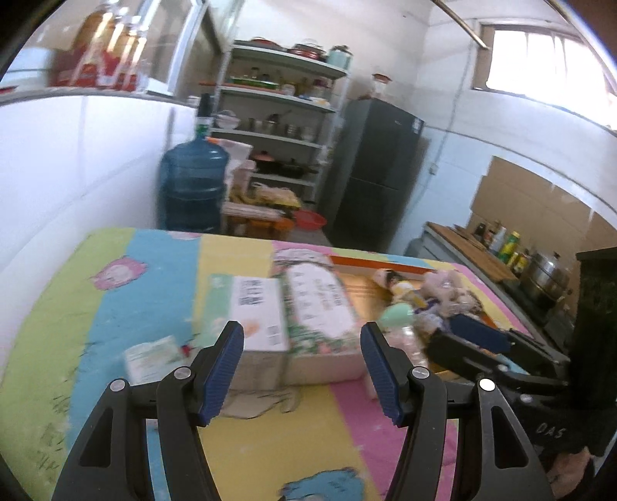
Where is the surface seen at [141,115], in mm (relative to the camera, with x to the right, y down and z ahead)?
(-447, -406, 443)

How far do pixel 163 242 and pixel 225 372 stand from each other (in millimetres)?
342

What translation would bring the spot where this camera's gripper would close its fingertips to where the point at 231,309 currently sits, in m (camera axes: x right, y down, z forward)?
(-0.058, 0.003, 0.053)

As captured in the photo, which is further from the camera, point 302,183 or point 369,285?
point 302,183

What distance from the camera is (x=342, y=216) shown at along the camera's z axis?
2049 mm

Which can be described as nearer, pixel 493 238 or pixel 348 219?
pixel 493 238

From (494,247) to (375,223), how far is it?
1173 mm

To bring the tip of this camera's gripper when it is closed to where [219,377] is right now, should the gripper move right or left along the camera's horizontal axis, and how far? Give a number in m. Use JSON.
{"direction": "left", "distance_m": 0.032}

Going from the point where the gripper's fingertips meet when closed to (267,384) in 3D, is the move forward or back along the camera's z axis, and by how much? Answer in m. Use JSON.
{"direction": "forward", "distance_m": 0.054}

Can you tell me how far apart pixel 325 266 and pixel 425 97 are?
101.80 inches

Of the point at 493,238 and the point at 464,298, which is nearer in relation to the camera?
the point at 464,298

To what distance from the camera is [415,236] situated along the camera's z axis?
208.2 centimetres

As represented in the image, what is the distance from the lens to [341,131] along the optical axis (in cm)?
202.9

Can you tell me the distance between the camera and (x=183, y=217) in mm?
884

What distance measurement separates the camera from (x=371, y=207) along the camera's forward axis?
2075 mm

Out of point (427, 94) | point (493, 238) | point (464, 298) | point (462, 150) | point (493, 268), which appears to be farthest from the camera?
point (427, 94)

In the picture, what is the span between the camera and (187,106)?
2.871ft

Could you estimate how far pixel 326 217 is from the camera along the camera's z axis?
2.227 metres

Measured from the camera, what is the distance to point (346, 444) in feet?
0.534

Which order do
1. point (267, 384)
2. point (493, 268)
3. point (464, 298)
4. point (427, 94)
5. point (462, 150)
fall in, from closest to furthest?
point (267, 384) → point (464, 298) → point (493, 268) → point (462, 150) → point (427, 94)

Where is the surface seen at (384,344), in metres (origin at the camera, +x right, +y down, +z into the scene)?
(0.035, 0.035, 0.095)

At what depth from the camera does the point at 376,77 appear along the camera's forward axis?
65.92 inches

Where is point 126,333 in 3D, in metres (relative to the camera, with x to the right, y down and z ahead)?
(-0.190, 0.074, 0.194)

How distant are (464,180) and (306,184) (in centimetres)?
136.1

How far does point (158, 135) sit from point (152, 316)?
0.723 metres

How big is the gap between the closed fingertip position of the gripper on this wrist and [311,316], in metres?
0.083

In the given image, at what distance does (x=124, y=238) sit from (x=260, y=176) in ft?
5.654
